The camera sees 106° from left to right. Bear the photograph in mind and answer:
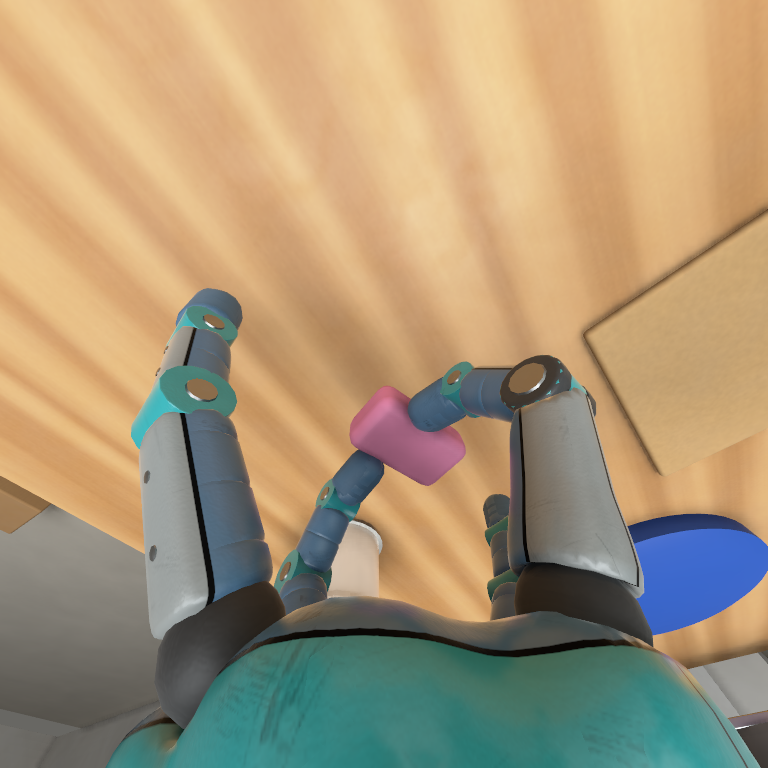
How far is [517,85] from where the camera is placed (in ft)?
0.50

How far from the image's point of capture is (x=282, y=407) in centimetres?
24.4

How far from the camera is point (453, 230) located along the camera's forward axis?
0.606 feet

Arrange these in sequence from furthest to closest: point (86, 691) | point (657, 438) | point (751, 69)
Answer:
point (86, 691) → point (657, 438) → point (751, 69)

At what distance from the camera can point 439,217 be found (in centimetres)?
18.1

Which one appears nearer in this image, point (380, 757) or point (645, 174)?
point (380, 757)

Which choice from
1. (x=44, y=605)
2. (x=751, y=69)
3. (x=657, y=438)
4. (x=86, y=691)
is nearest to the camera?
(x=751, y=69)

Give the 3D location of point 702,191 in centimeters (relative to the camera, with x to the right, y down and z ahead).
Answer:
(19.8, -12.0, 17.9)

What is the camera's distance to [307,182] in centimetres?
17.0

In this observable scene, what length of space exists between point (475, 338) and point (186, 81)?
22.2cm

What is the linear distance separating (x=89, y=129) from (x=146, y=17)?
62 millimetres

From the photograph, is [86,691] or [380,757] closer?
[380,757]

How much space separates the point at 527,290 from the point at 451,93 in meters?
0.12

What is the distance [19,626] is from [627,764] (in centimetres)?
333.1

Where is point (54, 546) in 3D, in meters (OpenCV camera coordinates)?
(-1.687, 0.832, 1.472)

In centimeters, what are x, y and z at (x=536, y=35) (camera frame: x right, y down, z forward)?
(7.7, -17.5, 14.4)

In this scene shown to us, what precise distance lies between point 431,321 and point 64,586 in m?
2.64

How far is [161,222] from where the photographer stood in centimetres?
17.8

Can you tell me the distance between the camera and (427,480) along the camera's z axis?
121 millimetres

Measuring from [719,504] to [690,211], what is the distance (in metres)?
0.33

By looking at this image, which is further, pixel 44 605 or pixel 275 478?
pixel 44 605

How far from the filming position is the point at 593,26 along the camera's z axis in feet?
0.47

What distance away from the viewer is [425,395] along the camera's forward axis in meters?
0.10
